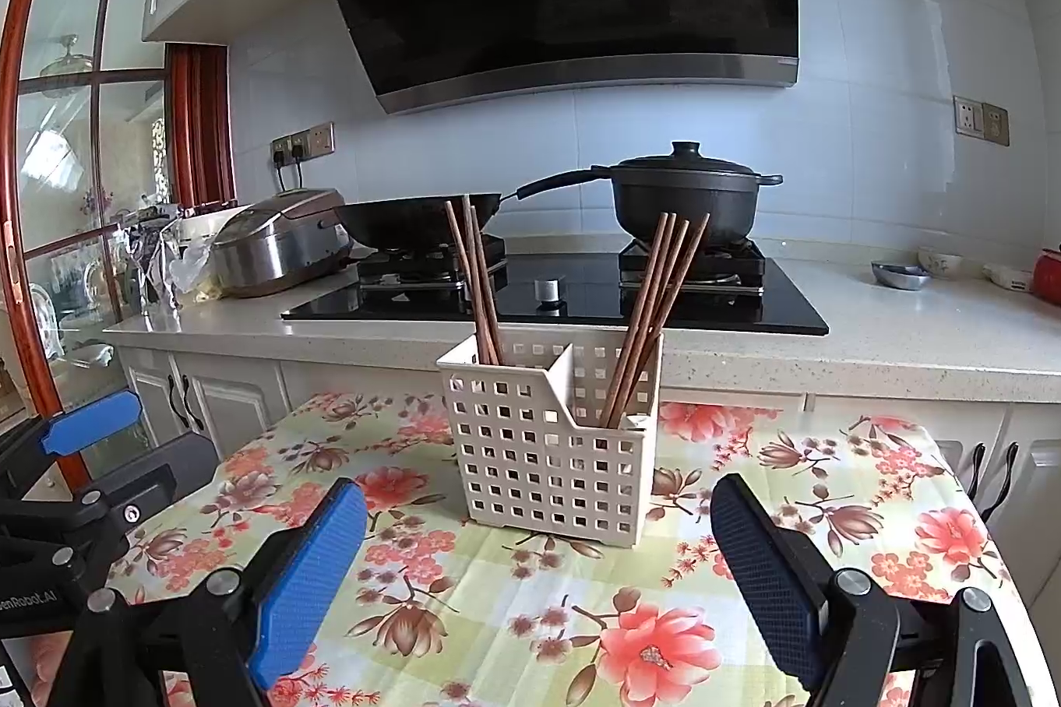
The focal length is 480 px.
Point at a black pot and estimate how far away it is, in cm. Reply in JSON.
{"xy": [689, 185], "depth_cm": 59.2}
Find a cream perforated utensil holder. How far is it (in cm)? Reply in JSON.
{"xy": [537, 466], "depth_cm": 34.0}
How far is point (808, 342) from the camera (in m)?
0.459
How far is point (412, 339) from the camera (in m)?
0.562
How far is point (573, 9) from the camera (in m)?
0.724
